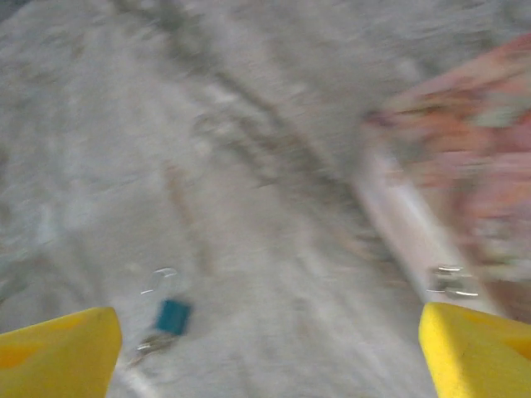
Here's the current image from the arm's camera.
Give the lateral move that would center the gripper on the metal hasp @ 449,281.
11.3 centimeters right

What forward distance along the gripper's axis separates the fingertips from the metal hasp @ 449,281?
About 9.0 centimeters

